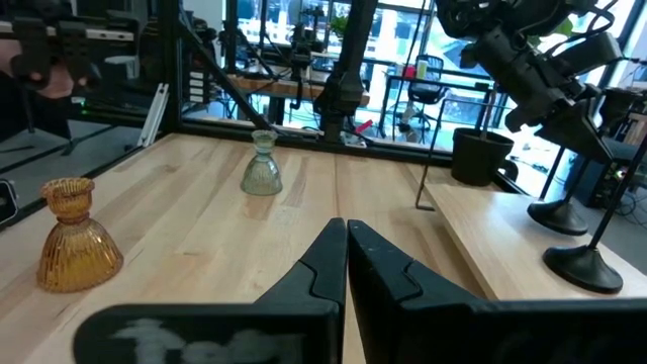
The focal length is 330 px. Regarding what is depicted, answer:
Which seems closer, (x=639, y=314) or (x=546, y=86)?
(x=639, y=314)

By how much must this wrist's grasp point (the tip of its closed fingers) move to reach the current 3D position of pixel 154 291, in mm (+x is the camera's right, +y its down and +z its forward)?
(-168, 86, 201)

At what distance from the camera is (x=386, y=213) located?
0.523 meters

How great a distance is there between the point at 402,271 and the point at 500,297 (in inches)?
11.46

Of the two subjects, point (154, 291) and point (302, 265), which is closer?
point (302, 265)

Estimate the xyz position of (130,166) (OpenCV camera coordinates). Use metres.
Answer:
(-0.325, -0.027, 0.562)

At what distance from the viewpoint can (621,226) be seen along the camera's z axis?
2.750 metres

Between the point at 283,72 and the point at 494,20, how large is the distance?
1.249 metres

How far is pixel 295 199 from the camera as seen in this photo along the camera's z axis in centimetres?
52.6

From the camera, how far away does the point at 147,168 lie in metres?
0.562

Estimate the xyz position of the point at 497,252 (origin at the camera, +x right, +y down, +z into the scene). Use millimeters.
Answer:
(202, 80, 374)

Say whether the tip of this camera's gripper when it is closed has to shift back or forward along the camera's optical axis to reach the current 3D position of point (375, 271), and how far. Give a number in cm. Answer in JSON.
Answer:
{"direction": "back", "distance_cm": 3.5}

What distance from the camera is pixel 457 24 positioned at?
17.80 inches

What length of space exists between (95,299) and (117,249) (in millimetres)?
59

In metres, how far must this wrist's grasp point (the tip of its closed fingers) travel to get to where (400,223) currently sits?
0.409

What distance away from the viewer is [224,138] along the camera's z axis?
2.522 feet

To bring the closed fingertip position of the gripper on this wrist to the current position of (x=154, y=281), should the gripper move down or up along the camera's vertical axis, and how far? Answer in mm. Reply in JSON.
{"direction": "down", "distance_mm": 80}

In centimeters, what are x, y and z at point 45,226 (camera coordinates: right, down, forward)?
(-31.7, 5.2, 37.6)

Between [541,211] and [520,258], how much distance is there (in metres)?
0.124

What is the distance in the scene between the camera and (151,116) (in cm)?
69.3

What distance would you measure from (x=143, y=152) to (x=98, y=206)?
0.222 metres

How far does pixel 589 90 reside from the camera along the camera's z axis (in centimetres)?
39.3

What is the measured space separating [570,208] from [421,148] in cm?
41.3

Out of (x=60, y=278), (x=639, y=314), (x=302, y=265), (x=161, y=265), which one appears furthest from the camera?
(x=161, y=265)

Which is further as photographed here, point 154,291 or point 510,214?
point 510,214

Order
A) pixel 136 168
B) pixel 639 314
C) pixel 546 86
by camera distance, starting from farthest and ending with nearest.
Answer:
pixel 136 168 → pixel 546 86 → pixel 639 314

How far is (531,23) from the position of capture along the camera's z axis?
15.46 inches
